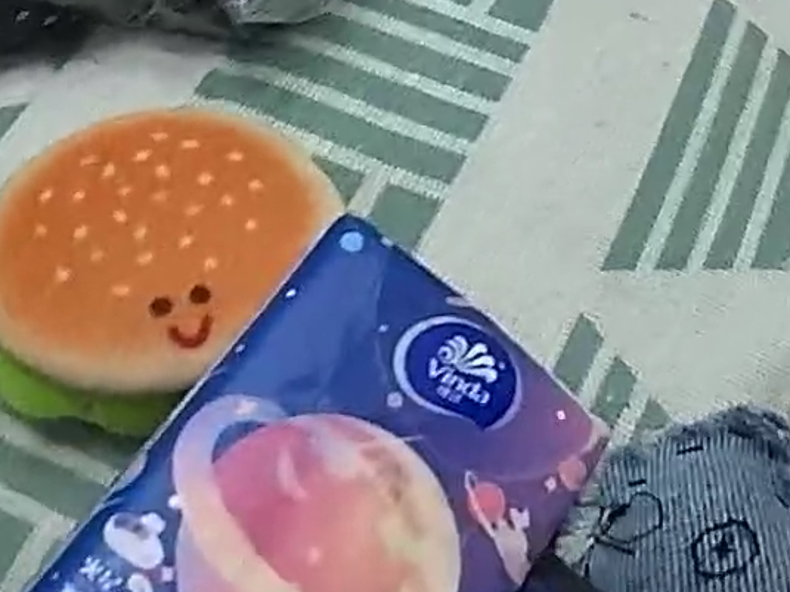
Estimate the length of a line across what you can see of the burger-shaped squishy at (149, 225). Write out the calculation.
Physical span ≈ 5.6 cm
Endpoints: (7, 402), (238, 116)
Span in pixels = √((238 − 7)² + (402 − 116)²) = 368 px
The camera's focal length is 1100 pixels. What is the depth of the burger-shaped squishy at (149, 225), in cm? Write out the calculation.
Distance from the camera = focal length × physical span ÷ span in pixels = 1100 × 5.6 ÷ 368 = 16.7 cm
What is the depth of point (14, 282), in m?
0.157
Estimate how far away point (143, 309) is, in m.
0.153
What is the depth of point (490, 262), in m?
0.179
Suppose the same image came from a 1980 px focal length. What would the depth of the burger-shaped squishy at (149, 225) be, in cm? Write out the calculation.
Distance from the camera = focal length × physical span ÷ span in pixels = 1980 × 5.6 ÷ 368 = 30.1 cm
